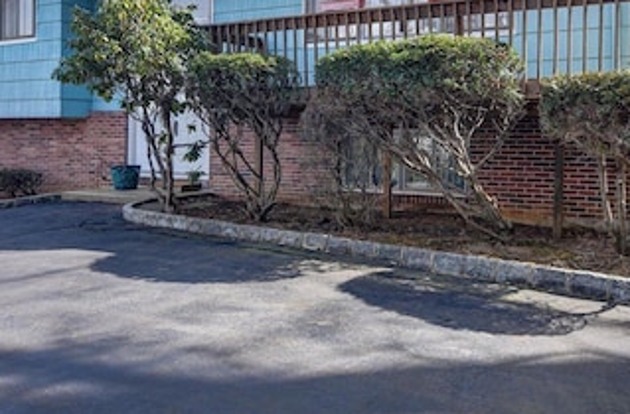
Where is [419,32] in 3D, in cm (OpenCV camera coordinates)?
(122, -204, 712)

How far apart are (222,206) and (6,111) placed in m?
6.15

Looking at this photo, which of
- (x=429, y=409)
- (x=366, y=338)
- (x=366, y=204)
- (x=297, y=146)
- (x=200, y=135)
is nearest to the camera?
(x=429, y=409)

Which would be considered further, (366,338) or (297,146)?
(297,146)

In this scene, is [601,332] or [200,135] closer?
[601,332]

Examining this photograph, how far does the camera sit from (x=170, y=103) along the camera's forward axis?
815cm

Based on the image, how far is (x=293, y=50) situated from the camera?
28.2 feet

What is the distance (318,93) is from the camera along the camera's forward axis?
690 centimetres

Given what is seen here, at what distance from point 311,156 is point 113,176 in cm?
579

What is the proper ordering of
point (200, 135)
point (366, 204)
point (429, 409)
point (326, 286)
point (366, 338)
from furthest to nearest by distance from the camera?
point (200, 135) → point (366, 204) → point (326, 286) → point (366, 338) → point (429, 409)

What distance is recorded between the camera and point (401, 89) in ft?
19.3

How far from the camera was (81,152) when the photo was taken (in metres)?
12.6

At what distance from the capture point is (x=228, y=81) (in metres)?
7.31

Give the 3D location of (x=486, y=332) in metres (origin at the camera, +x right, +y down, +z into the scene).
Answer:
(1.14, 0.81, 4.25)

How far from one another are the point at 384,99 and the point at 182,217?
334 centimetres

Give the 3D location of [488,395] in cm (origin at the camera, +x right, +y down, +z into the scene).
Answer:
(88, 93, 329)

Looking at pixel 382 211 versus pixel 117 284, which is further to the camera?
pixel 382 211

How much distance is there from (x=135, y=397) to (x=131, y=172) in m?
8.91

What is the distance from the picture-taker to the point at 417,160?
644cm

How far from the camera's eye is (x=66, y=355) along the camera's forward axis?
3.93 metres

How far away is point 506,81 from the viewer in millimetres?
5897

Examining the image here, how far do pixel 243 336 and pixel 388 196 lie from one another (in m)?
4.10

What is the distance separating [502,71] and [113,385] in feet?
14.2
